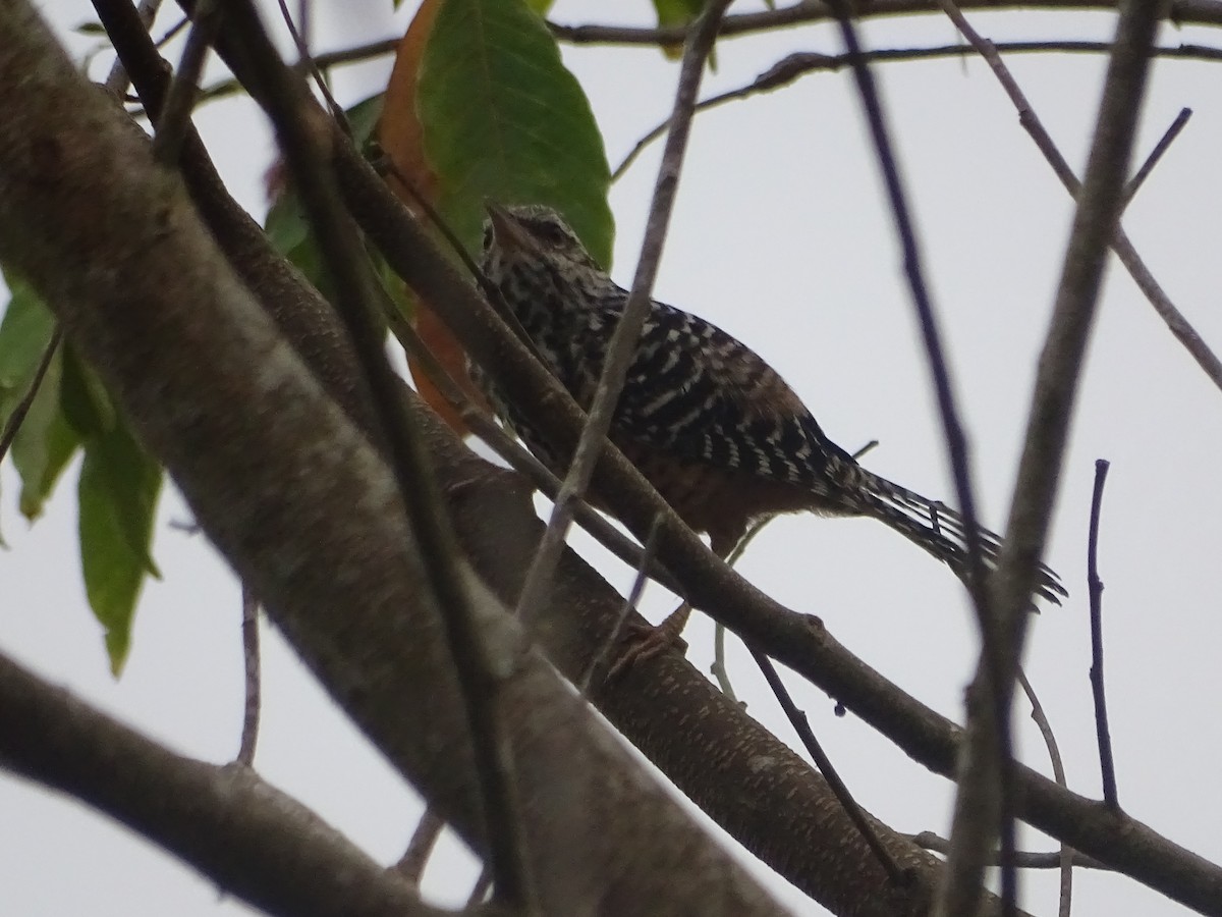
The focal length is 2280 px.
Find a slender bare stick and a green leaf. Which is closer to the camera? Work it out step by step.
Slender bare stick: pixel (1099, 642), depth ≈ 61.3 cm
Green leaf: pixel (117, 530), depth ≈ 72.7 cm
Compare the depths: 61.3 < 72.7
Answer: slender bare stick
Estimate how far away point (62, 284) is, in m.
0.577
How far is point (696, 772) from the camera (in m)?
0.699
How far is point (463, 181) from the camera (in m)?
0.722
